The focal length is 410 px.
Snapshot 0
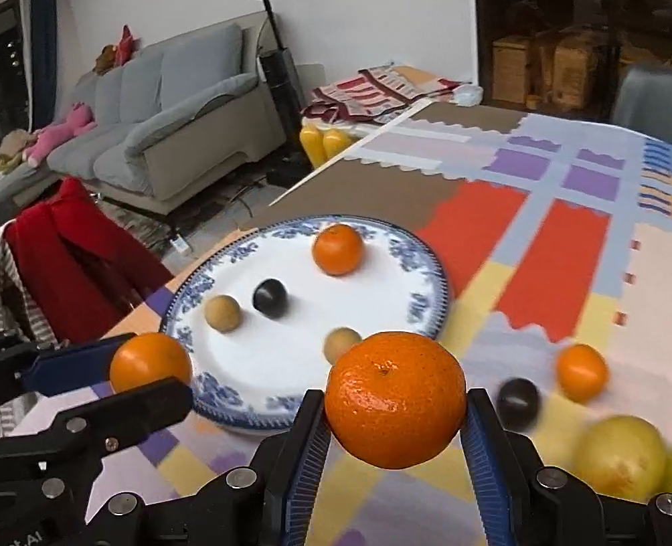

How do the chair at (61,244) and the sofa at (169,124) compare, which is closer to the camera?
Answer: the chair
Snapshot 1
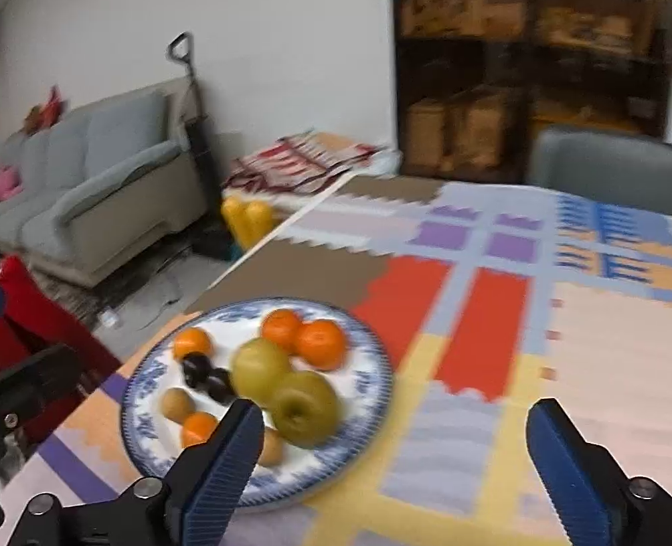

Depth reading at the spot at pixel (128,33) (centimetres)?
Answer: 196.1 centimetres
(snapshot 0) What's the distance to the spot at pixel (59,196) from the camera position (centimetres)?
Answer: 46.2 centimetres
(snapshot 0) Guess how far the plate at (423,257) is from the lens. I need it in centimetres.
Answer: 31.2 centimetres
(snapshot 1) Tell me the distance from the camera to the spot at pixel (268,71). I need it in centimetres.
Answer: 172.2 centimetres
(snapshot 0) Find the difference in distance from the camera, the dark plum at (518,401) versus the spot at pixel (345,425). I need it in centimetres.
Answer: 9.0 centimetres
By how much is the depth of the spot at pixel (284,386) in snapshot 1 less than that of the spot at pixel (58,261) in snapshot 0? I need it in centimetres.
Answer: 20.6 centimetres
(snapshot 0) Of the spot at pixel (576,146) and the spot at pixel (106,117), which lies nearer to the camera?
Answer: the spot at pixel (576,146)
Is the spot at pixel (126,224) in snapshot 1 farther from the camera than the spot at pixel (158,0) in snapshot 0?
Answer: no
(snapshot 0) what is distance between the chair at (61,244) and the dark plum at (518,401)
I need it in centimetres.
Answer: 54.6 centimetres
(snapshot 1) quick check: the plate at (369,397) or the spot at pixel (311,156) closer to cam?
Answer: the plate at (369,397)
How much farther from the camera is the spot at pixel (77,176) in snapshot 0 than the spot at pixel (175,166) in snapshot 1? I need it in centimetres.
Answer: 41.9 centimetres
